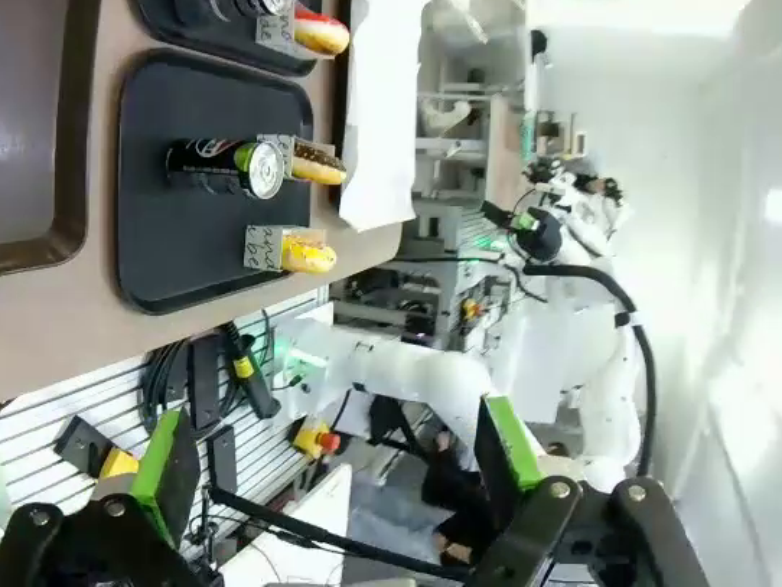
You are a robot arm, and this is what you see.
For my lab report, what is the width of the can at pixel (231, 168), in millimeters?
It measures about 47 millimeters.
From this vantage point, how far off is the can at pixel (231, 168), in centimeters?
44.5 centimeters, roughly.
